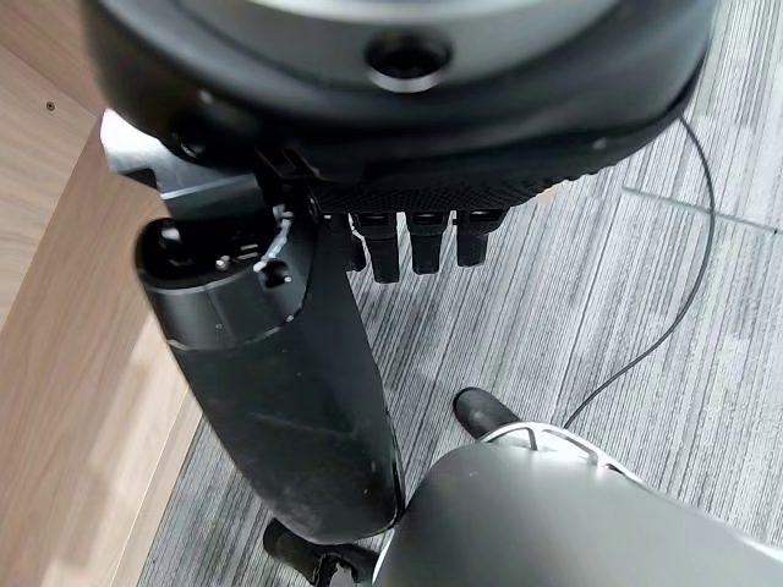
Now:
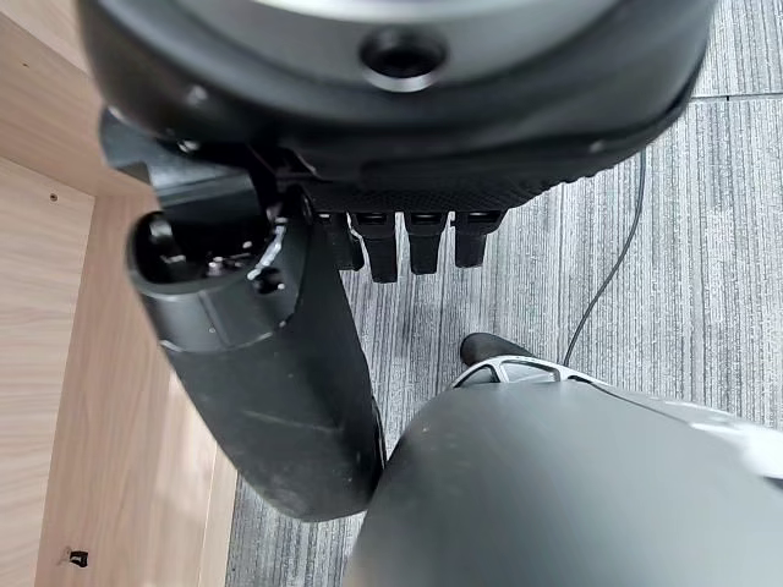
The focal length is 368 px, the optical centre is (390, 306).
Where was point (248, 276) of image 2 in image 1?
moved
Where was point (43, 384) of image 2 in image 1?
out of view
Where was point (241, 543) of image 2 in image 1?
[167, 532]
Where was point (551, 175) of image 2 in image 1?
on the gripper
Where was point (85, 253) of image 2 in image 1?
[69, 176]
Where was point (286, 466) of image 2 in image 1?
on the gripper
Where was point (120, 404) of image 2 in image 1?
[70, 358]
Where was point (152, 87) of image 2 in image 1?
on the gripper
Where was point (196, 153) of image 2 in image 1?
on the gripper
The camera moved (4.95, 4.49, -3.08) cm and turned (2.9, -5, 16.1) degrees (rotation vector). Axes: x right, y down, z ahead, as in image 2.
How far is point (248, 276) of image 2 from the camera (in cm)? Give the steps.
Same point in image 1: it moved, so can't triangulate
Depth ~ 5.0 cm
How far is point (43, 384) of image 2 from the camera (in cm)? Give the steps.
Same point in image 1: out of view, so can't triangulate
Depth ~ 43.9 cm
